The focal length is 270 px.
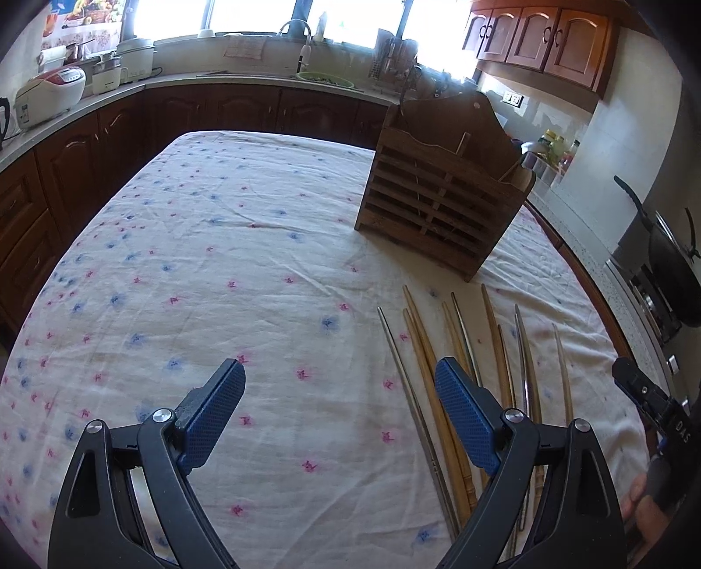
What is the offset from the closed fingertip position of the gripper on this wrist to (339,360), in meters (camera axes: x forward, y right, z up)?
(0.043, 0.002, -0.013)

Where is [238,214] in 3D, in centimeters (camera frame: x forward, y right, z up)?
(25.5, -10.1, 7.4)

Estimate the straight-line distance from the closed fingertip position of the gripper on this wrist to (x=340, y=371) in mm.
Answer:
42

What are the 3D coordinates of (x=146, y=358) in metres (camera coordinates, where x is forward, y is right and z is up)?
(0.137, -0.121, -0.045)

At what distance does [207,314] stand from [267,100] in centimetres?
117.4

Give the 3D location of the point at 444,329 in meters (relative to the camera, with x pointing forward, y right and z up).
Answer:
(0.214, 0.090, -0.035)

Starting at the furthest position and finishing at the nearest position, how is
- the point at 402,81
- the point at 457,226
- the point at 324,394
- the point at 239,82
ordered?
the point at 402,81 → the point at 239,82 → the point at 457,226 → the point at 324,394

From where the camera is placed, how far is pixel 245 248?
8.82 inches

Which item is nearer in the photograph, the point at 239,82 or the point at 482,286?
the point at 482,286

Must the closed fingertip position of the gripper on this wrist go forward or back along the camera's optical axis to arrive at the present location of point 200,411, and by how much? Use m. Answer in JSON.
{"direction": "back", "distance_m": 0.058}

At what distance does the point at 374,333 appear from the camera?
7.69 inches

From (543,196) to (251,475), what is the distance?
79.9 cm

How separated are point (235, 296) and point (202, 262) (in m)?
0.047

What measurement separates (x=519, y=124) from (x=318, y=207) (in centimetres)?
154.9

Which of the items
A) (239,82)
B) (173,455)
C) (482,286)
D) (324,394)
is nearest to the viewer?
(173,455)

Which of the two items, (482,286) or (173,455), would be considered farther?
(482,286)

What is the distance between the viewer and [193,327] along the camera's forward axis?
16.2 cm

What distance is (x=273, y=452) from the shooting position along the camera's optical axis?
0.406 ft

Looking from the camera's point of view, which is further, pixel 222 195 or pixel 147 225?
pixel 222 195

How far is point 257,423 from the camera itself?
5.24 inches

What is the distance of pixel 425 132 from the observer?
0.788 ft

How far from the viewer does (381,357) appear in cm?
18.2

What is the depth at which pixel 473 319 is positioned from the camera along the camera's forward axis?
231 millimetres

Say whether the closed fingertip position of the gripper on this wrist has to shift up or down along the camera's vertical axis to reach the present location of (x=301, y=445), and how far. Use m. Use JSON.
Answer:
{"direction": "down", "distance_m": 0.053}

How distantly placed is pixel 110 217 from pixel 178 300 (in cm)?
16.2

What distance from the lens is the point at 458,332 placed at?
0.215 meters

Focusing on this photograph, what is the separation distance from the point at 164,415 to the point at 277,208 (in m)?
0.246
